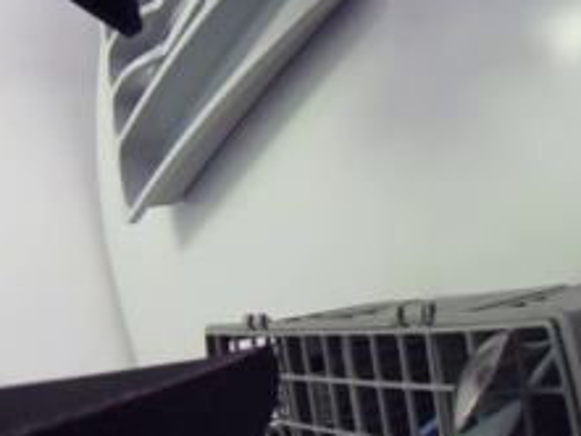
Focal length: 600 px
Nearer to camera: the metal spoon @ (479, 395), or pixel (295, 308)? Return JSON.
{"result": "metal spoon @ (479, 395)"}
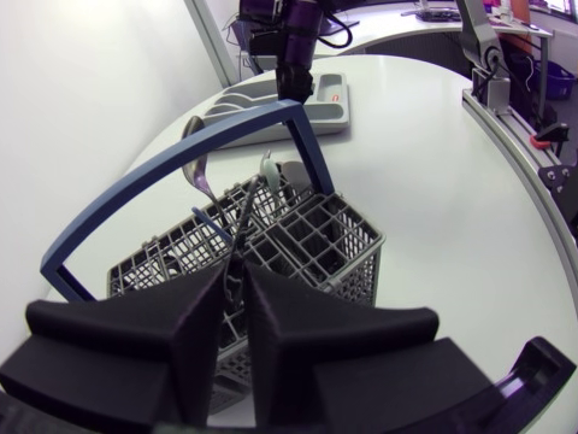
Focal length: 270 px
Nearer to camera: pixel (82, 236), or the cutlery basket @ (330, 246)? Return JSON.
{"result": "pixel (82, 236)"}
